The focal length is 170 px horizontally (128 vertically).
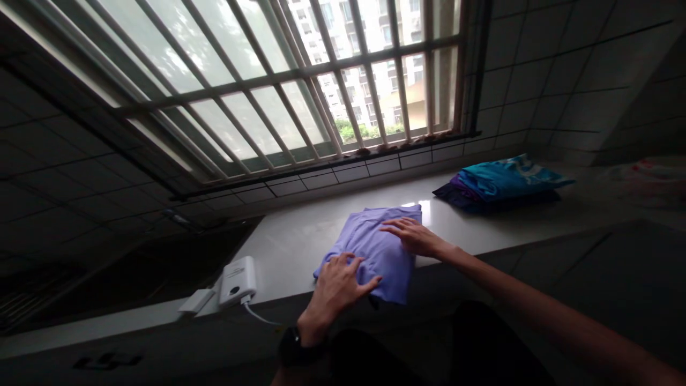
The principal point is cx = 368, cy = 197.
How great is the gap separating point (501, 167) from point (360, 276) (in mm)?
527

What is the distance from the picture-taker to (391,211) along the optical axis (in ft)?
1.808

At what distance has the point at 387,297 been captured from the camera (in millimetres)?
336

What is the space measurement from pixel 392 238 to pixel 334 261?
0.563 feet

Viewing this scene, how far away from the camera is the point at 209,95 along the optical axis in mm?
518

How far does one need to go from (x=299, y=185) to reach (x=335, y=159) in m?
0.229

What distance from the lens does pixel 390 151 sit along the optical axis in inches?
28.06

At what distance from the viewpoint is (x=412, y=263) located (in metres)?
0.376

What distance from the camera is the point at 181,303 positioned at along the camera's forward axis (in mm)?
398

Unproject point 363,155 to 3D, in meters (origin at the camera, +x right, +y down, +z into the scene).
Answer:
(-0.020, -0.236, 0.709)

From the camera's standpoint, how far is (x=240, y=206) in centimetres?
76.0

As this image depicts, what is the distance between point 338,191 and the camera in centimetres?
74.3

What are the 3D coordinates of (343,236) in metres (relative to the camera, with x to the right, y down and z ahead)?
(-0.073, 0.147, 0.494)

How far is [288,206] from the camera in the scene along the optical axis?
740 millimetres

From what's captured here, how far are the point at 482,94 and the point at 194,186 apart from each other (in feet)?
4.013

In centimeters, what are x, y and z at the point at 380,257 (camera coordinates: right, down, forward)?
(2.7, 18.7, 40.1)
